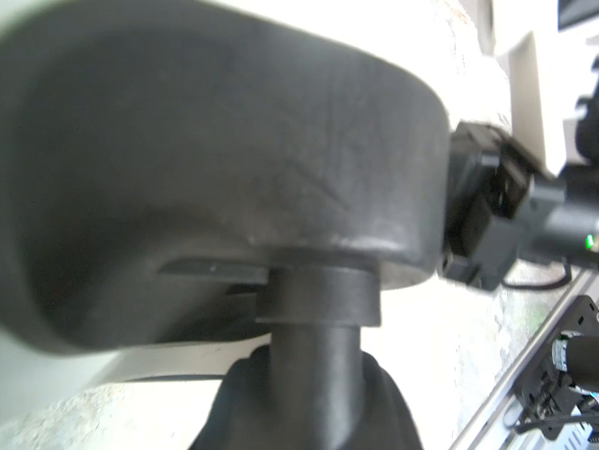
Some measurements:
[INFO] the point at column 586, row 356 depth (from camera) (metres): 0.308
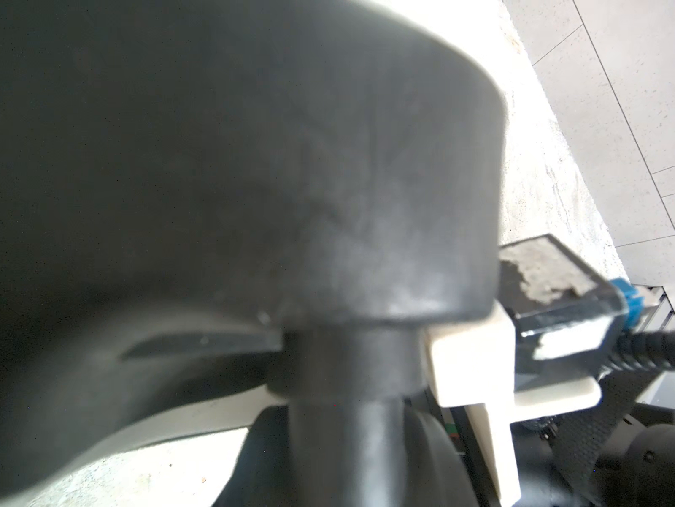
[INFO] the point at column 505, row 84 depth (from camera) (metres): 0.410
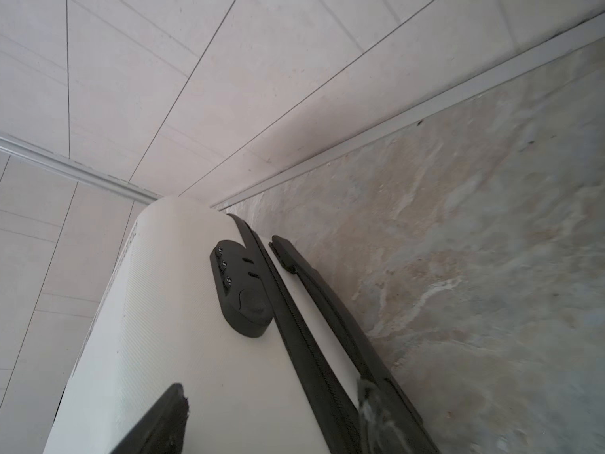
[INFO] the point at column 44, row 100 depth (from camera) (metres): 0.400
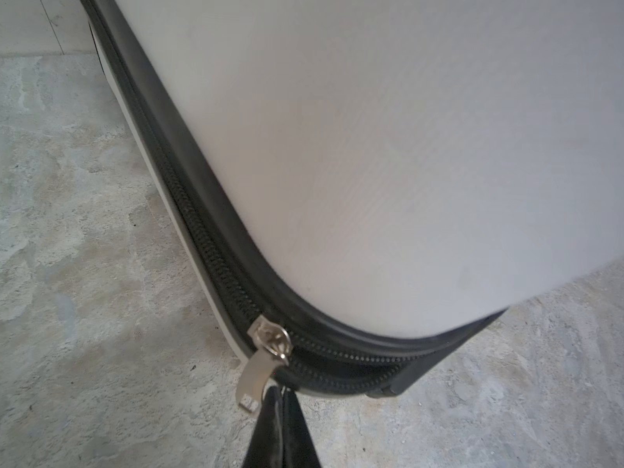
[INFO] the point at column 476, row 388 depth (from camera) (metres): 0.213
